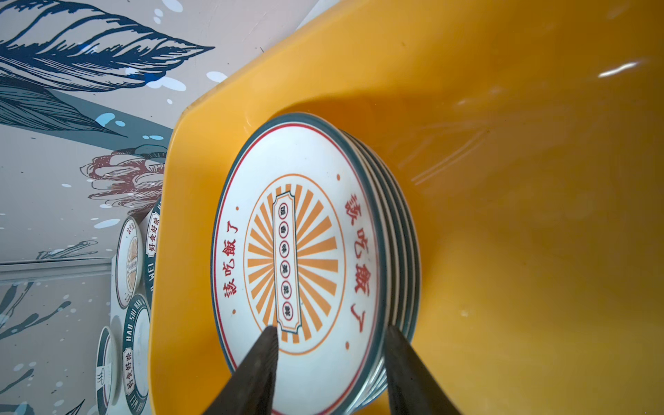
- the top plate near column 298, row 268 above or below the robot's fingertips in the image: above
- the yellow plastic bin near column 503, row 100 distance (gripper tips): 13 centimetres
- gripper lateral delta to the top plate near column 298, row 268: 2 centimetres left
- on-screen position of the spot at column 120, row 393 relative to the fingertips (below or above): below
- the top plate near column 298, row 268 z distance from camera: 15 centimetres
